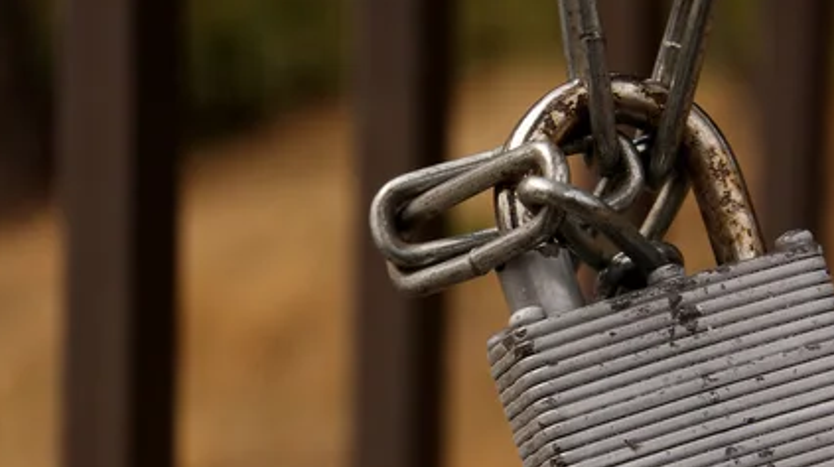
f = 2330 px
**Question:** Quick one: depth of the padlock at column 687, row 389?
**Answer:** The padlock at column 687, row 389 sits about 0.279 m away.

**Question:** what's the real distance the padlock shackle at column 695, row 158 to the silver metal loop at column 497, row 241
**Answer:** About 0.035 m, straight-line.

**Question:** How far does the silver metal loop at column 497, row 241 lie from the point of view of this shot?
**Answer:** Depth: 0.274 m.

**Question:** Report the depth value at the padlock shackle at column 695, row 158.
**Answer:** Looks like 0.295 m.

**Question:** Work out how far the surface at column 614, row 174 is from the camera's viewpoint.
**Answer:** Maybe 0.285 m.

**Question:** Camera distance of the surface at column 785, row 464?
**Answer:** I'd say 0.281 m.

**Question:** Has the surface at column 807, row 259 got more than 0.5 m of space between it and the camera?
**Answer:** nope

